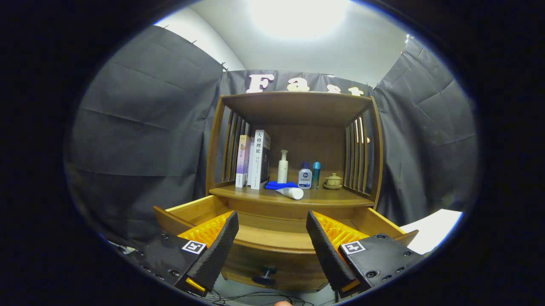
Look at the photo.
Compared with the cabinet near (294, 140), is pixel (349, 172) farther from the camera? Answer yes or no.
no
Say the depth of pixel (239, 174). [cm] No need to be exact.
54 centimeters
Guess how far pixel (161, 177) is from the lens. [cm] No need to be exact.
68 centimeters
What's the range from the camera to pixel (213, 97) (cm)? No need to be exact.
119 centimeters
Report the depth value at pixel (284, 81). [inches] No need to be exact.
65 inches
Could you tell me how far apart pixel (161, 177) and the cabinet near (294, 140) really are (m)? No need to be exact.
0.89 meters
